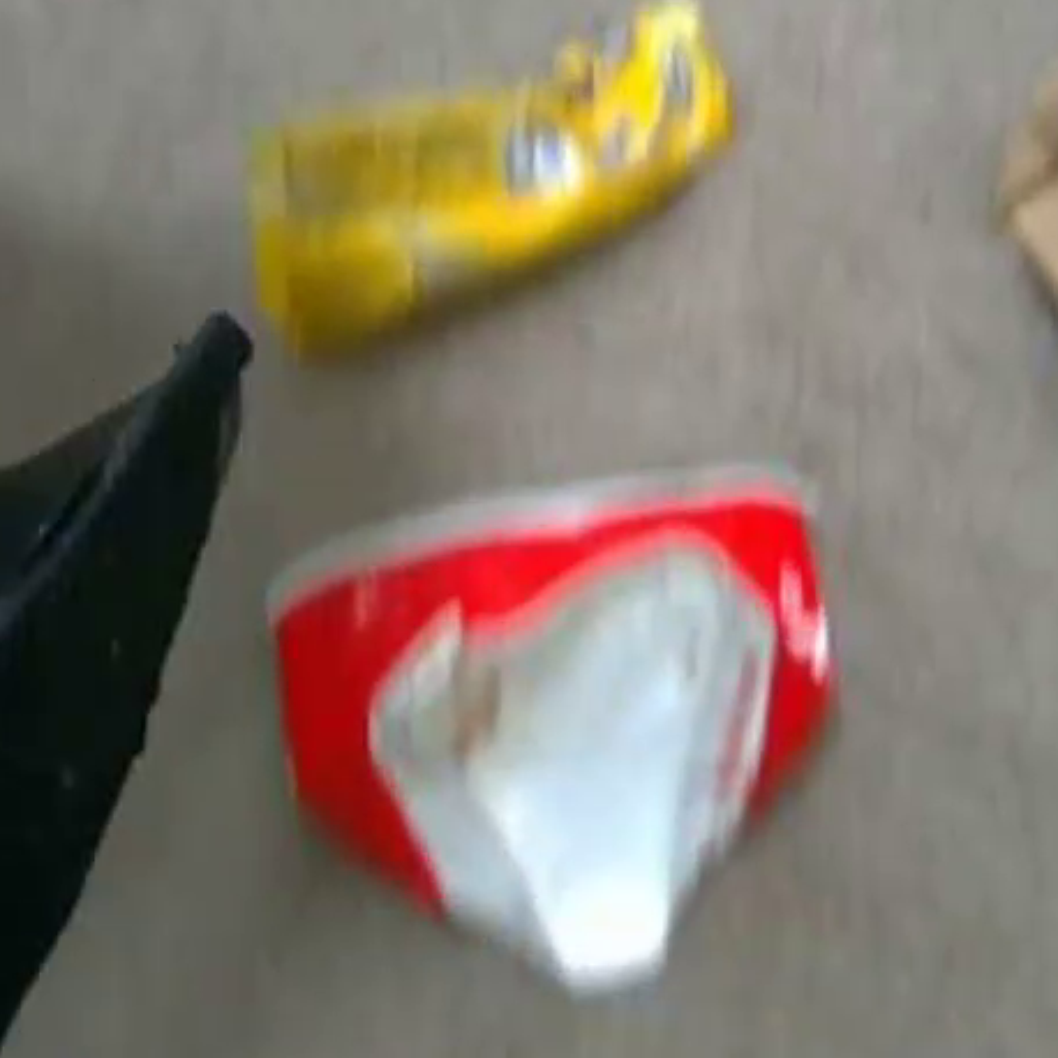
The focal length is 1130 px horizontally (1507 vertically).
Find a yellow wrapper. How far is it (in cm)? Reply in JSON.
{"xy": [391, 211], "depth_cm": 35.9}
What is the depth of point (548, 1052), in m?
0.26
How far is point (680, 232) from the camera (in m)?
0.40
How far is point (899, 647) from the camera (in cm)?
31.8
